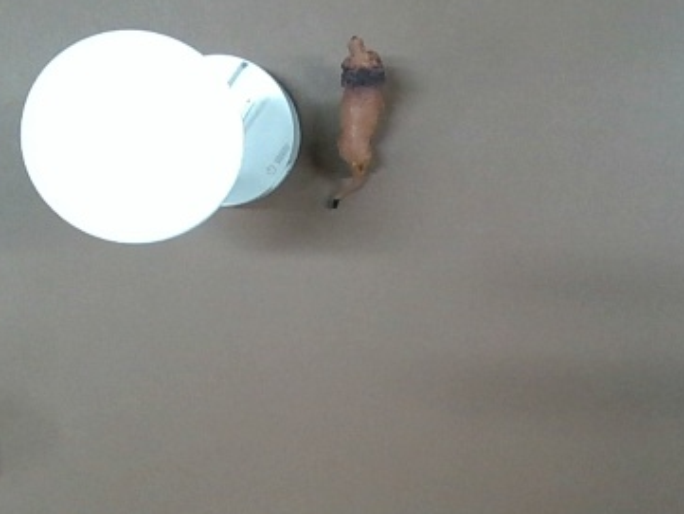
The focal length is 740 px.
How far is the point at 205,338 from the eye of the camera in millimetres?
641

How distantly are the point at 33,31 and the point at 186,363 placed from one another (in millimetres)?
303

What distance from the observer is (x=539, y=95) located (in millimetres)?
599

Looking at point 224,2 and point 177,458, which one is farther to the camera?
point 177,458

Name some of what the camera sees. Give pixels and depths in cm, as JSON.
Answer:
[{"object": "lamp", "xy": [133, 137], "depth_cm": 39.8}, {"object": "lion", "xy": [362, 118], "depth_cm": 55.3}]

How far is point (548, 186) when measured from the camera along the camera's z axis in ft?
1.989

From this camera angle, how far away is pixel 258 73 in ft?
1.901

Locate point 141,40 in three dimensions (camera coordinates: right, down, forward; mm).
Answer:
(-107, -115, 401)

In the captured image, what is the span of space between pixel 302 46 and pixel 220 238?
17.2cm

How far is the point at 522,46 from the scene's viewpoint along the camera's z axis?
596 mm

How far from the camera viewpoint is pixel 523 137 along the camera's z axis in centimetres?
60.3

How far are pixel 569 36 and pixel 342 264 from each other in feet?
0.855

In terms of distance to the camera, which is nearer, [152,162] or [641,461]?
[152,162]

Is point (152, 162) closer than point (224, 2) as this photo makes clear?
Yes

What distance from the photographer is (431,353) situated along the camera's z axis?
24.73 inches

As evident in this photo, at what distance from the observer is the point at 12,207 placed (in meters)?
0.640

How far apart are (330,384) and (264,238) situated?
139 millimetres

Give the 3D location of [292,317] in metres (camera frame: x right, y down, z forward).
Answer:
(-0.042, 0.053, 0.633)
